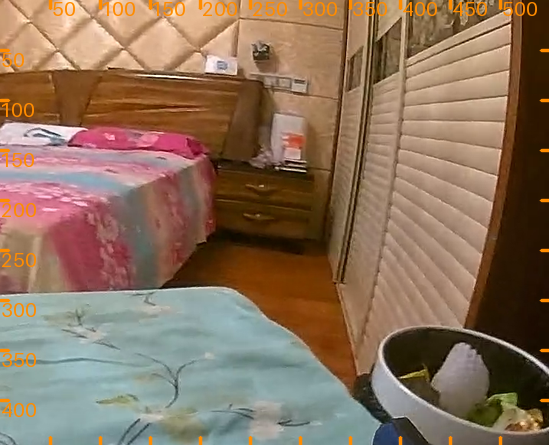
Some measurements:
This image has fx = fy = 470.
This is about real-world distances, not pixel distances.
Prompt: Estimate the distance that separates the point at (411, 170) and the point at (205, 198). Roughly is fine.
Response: approximately 1.2 m

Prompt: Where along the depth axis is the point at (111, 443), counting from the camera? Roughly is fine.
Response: approximately 0.3 m

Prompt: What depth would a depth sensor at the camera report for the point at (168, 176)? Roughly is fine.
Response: approximately 1.5 m

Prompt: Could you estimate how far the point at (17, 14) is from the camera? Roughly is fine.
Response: approximately 2.4 m

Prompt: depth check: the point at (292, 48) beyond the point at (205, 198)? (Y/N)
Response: Y

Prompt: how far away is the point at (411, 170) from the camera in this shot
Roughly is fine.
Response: approximately 1.1 m

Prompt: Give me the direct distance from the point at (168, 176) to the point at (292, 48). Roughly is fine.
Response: approximately 1.4 m

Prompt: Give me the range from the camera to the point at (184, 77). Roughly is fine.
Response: approximately 2.4 m

